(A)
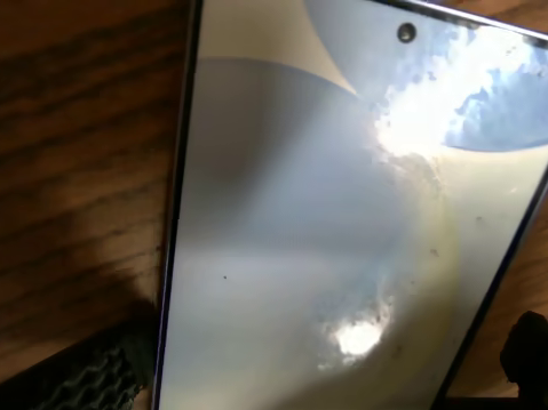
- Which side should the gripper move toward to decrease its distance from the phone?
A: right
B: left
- A
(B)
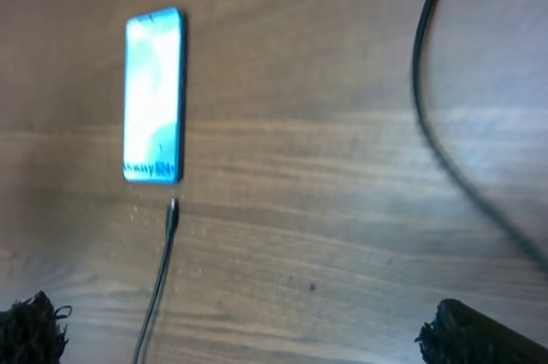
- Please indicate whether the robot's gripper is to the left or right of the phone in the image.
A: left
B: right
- B
